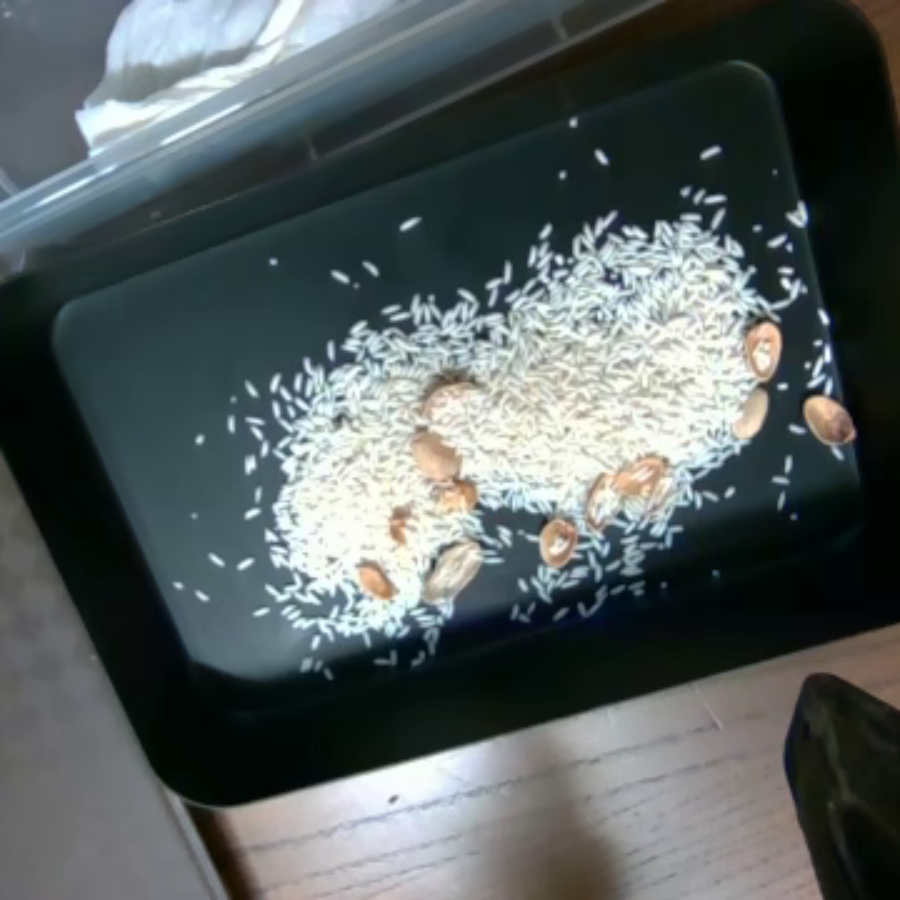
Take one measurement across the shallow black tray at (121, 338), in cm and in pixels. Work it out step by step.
Physical span ≈ 20.0 cm
Opposite edges: (402, 132), (566, 714)
Span in the image = sqrt((566 - 402)^2 + (714 - 132)^2) = 605 px
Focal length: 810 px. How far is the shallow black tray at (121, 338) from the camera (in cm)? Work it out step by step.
Distance = focal length * physical span / span in the image = 810 * 20.0 / 605 = 26.8 cm
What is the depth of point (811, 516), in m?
0.28
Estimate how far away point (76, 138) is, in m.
0.26
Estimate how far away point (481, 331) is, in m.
0.27
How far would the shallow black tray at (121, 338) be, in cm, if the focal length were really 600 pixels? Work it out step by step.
Distance = focal length * physical span / span in the image = 600 * 20.0 / 605 = 19.8 cm
